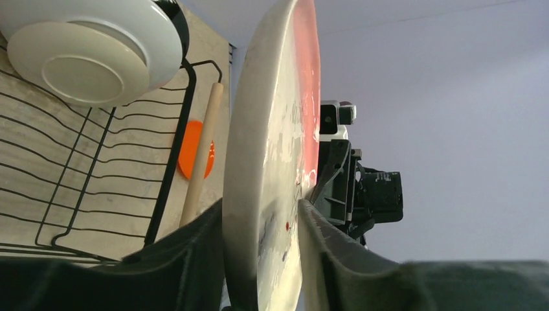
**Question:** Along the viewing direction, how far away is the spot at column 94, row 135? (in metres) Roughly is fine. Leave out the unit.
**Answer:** 0.45

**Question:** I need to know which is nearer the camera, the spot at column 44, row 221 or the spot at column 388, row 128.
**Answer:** spot at column 44, row 221

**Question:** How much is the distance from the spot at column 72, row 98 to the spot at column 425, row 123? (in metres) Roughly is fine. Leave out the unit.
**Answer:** 0.79

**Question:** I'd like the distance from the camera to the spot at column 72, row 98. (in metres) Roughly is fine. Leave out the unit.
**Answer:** 0.38

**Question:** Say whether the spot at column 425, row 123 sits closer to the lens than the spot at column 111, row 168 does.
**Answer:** no

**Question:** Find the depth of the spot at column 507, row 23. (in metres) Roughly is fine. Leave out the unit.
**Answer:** 0.72

